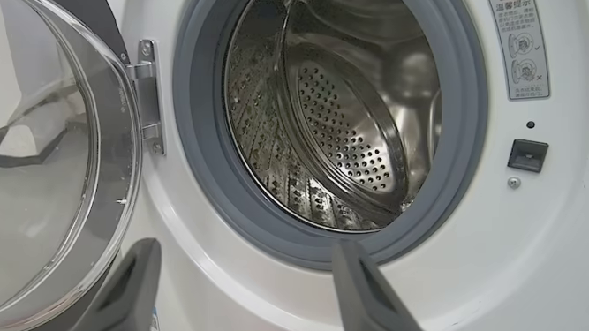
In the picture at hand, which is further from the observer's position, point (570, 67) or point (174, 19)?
point (174, 19)

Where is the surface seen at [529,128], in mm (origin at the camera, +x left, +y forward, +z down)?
(-163, 335, -25)

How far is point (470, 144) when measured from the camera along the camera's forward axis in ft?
1.161

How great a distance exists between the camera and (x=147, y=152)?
0.557 metres

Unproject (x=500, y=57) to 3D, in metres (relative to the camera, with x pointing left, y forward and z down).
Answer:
(-0.140, 0.333, -0.074)

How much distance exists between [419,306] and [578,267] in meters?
0.136

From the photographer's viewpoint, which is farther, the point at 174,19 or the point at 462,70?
the point at 174,19

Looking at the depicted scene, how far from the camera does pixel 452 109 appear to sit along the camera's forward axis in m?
0.352

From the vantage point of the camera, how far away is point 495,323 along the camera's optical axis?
363 millimetres

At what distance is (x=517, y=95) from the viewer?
33.4 centimetres

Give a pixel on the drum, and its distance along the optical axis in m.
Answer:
(343, 117), 0.701 m

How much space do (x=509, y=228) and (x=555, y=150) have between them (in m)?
0.067

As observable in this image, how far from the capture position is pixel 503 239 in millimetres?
360

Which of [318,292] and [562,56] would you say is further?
[318,292]

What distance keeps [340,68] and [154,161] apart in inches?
12.61

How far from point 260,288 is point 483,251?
260mm

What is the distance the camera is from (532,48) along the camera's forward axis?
321mm

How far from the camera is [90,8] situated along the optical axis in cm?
41.2
